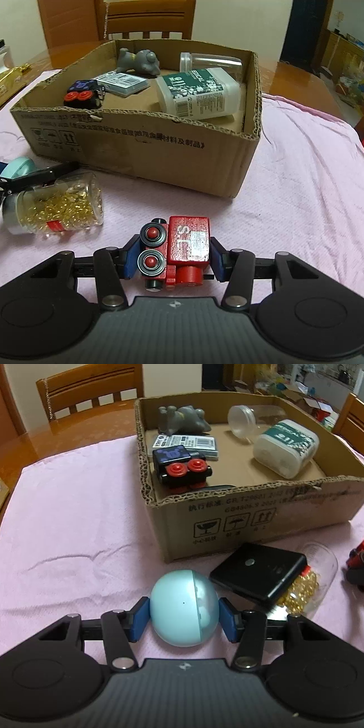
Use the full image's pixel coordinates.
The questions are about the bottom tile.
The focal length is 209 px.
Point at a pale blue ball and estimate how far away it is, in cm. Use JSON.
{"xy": [184, 612], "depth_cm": 13.1}
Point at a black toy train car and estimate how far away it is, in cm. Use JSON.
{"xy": [180, 469], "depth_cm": 18.6}
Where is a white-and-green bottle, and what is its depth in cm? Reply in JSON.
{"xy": [285, 448], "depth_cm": 19.3}
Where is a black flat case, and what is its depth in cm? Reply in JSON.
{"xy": [258, 573], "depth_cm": 14.3}
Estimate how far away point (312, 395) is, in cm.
263.0
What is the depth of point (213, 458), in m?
0.235
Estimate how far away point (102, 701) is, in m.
0.041
